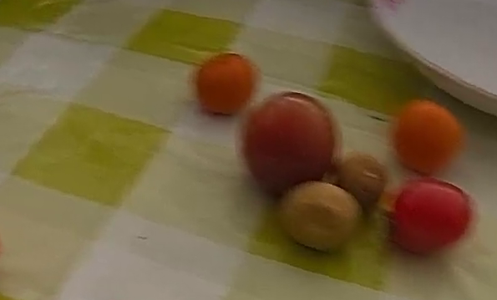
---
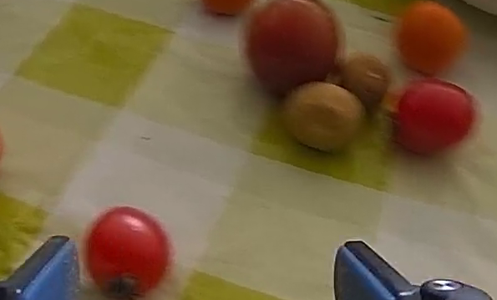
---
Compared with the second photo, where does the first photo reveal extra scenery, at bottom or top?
top
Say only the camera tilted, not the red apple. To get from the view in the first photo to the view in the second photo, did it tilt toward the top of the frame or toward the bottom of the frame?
toward the bottom of the frame
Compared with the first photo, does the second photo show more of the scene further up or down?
down
